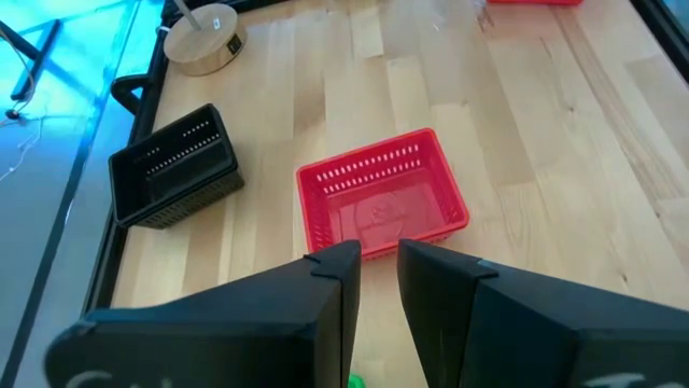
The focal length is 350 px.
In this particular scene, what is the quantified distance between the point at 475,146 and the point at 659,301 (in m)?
0.225

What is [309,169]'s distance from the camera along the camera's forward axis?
37.7cm

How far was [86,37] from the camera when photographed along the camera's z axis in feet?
8.414

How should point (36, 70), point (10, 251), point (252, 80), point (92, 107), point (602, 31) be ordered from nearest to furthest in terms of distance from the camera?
point (602, 31), point (252, 80), point (10, 251), point (92, 107), point (36, 70)

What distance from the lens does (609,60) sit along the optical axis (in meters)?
0.427

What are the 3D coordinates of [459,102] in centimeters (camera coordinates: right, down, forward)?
(14.3, -12.1, 44.7)

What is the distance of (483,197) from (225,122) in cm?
38.1

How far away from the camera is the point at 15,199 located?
1.868 metres

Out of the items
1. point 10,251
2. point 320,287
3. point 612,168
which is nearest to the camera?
point 320,287

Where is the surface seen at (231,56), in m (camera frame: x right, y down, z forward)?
(-0.196, -0.238, 0.586)

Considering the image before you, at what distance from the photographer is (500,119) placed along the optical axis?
42.3cm

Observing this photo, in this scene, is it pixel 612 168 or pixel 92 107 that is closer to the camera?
pixel 612 168

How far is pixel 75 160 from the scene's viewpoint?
192.9 centimetres

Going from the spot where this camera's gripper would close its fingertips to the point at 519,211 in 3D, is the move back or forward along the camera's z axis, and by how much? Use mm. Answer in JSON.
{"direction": "forward", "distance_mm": 258}

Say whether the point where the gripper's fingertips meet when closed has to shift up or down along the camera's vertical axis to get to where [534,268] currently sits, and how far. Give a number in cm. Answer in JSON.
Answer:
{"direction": "down", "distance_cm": 5.1}

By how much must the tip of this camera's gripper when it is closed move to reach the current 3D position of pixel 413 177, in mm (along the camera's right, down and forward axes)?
(67, -43, 298)

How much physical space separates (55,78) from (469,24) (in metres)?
2.962

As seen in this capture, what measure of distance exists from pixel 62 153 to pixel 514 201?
8.001 feet

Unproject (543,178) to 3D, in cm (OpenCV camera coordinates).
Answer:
(21.3, -2.1, 37.9)

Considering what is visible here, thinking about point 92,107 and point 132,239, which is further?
point 92,107

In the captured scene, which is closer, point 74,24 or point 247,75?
point 247,75

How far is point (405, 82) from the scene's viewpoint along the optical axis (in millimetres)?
481

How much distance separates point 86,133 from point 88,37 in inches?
41.15

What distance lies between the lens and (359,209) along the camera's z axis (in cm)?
40.6

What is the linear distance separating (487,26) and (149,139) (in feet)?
1.618

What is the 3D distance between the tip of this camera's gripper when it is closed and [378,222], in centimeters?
28.7

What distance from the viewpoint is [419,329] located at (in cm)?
8.7
